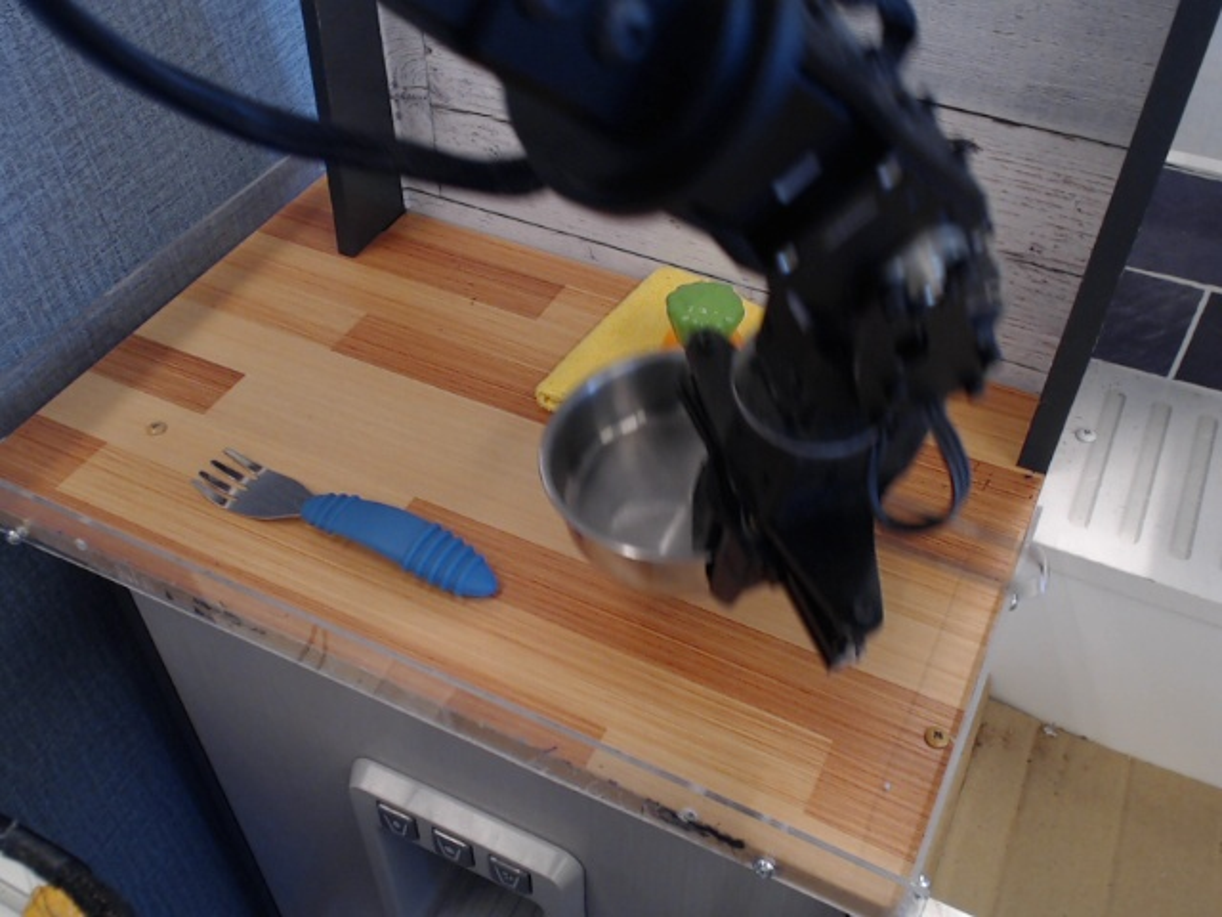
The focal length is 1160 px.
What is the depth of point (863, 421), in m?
0.28
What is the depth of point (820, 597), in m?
0.30
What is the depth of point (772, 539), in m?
0.33
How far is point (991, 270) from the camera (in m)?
0.26
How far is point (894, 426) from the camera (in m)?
0.29
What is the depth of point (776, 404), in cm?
27.7
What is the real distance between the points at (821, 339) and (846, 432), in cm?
3.6
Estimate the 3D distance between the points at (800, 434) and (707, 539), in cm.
9.4
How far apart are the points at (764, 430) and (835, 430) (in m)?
0.02
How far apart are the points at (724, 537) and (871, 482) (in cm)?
6.2
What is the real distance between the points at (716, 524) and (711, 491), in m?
0.02
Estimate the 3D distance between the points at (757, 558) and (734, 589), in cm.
2.8
